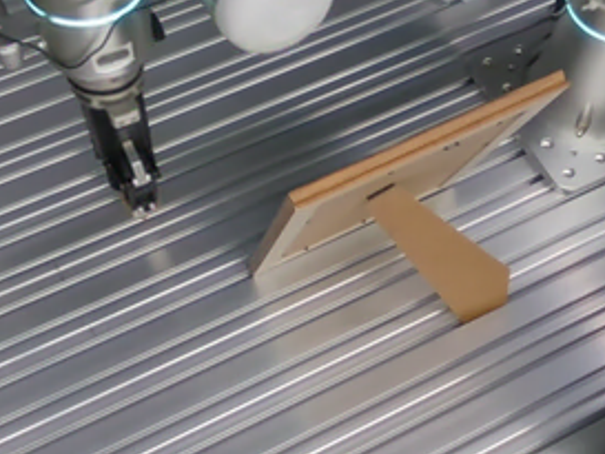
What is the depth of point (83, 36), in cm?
84.2
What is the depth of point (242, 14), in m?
0.75
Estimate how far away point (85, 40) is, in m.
0.85
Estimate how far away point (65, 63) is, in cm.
87.7
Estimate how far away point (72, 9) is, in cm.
81.5
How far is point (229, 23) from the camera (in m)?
0.76
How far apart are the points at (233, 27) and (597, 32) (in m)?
0.47
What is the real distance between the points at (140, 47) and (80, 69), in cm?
5.5
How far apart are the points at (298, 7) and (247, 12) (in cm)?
4.2
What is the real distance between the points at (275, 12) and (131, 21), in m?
0.16
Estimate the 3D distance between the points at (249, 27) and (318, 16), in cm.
6.0
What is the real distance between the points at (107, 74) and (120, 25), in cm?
5.3
